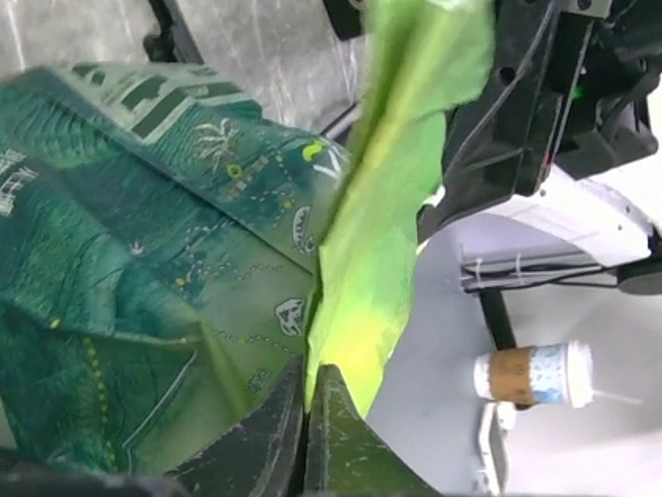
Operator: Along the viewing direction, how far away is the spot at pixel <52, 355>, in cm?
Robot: ~15 cm
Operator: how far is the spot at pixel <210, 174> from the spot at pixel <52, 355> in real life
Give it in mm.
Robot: ~68 mm
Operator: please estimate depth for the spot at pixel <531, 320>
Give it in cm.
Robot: ~100 cm
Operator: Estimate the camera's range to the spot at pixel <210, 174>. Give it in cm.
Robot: ~18 cm
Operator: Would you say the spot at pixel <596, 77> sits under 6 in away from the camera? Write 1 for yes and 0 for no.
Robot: 0
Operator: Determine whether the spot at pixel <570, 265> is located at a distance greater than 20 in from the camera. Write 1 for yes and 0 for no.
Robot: 1
